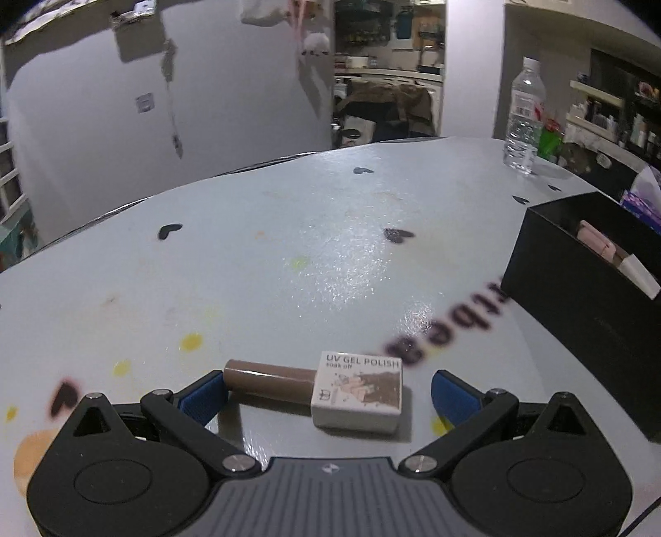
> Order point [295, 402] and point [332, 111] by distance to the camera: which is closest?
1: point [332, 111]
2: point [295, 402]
2
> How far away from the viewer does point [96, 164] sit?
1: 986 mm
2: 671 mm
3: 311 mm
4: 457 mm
2
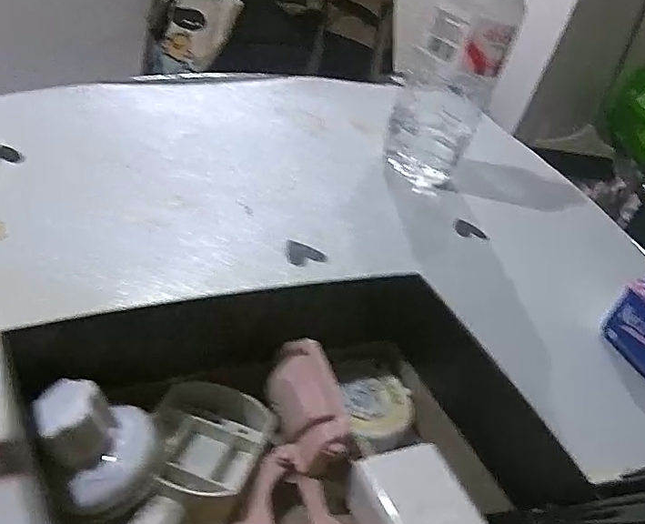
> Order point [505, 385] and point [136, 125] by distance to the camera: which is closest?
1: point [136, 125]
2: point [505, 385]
2
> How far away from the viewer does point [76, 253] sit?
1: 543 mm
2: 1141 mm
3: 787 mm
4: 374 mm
4
